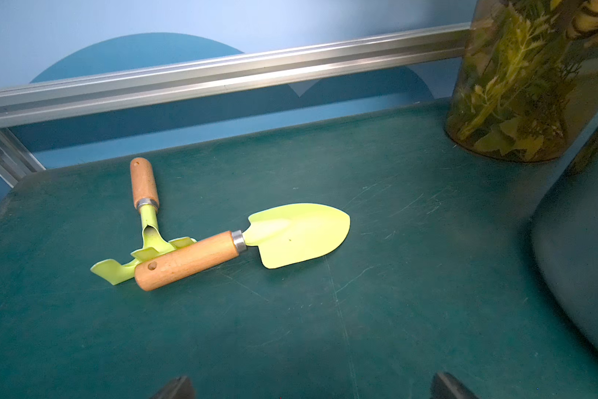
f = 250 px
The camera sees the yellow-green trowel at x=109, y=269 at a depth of 7.7 in.
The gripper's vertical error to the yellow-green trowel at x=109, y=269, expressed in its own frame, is 1.1 in down.
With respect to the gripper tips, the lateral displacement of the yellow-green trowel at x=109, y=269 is 6.4 in to the left.
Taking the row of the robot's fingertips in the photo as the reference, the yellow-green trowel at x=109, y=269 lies above it.
